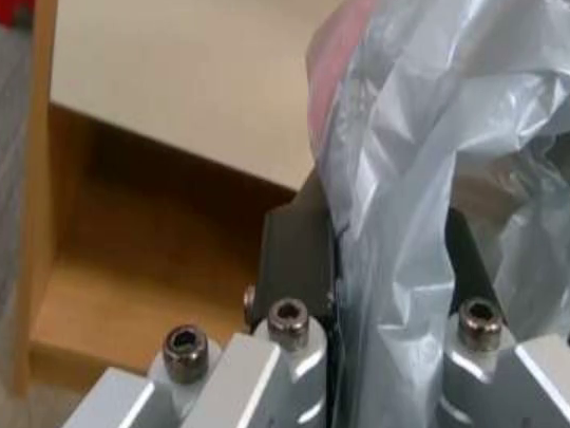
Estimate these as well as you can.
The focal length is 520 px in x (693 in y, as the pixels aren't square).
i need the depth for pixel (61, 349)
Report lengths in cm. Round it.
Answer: 49
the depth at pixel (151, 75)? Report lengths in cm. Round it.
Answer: 35
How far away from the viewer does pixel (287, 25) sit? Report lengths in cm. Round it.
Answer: 33
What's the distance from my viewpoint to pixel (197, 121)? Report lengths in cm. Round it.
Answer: 37
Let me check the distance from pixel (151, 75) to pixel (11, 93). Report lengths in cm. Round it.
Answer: 51
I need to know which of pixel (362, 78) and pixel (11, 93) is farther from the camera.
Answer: pixel (11, 93)
